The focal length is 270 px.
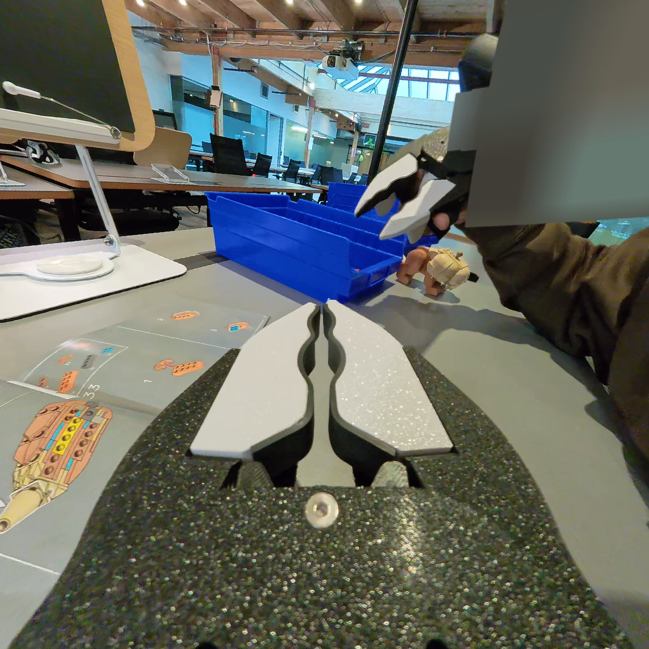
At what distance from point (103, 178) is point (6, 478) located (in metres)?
1.772

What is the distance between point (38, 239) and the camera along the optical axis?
1433mm

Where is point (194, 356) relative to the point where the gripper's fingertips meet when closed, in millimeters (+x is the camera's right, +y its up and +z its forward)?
(-108, -36, 84)

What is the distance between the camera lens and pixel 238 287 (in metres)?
0.400

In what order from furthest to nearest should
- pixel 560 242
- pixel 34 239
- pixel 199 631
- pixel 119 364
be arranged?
pixel 34 239 > pixel 560 242 > pixel 119 364 > pixel 199 631

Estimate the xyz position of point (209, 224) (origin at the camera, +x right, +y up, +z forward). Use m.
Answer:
(-1.017, 0.880, 2.399)

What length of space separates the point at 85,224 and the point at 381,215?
222.3 cm

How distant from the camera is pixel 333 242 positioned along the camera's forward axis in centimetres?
34.9

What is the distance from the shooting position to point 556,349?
404mm

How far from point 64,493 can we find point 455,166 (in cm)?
39.1

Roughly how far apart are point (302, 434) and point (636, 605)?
22.6cm

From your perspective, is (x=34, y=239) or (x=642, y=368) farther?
(x=34, y=239)

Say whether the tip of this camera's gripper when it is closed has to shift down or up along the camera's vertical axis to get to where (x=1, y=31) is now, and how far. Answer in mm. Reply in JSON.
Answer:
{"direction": "up", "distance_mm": 284}

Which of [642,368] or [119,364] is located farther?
[642,368]

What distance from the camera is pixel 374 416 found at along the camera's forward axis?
7.2 centimetres

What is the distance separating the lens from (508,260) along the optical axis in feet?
1.211

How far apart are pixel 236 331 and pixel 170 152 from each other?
6.388 ft

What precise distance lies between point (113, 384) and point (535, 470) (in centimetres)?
32.0

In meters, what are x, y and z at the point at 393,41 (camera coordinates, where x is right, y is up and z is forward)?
(1.263, 5.178, 4.975)

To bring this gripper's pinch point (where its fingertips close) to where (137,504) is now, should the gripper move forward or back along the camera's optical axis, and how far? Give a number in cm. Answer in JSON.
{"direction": "back", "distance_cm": 9.0}

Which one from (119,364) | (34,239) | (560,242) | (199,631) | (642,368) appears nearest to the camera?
(199,631)

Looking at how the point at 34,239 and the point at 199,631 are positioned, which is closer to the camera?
the point at 199,631

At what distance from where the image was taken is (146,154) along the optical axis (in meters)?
1.585

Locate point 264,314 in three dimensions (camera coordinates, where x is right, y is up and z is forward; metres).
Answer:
(-0.075, 0.012, 0.340)

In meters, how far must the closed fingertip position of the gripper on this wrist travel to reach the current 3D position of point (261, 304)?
0.238

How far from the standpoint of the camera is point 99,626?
38 mm

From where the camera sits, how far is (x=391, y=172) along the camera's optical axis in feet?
1.030
